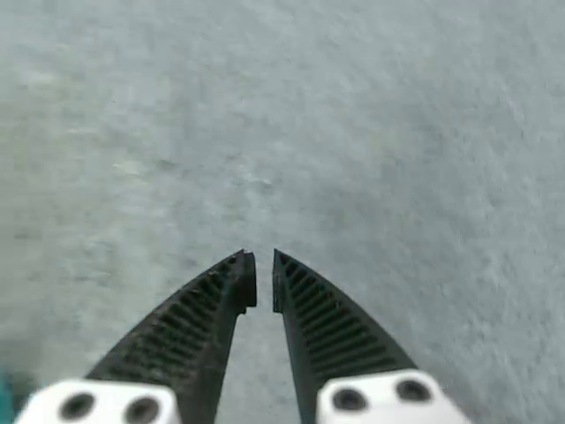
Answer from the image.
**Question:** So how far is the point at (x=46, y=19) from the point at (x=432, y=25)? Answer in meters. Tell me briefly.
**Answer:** Somewhere around 0.239 m.

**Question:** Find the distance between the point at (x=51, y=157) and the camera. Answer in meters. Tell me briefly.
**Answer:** 0.216 m, roughly.

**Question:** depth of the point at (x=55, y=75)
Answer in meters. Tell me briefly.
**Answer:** Around 0.229 m.

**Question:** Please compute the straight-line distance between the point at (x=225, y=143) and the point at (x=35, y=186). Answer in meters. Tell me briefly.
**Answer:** Somewhere around 0.102 m.

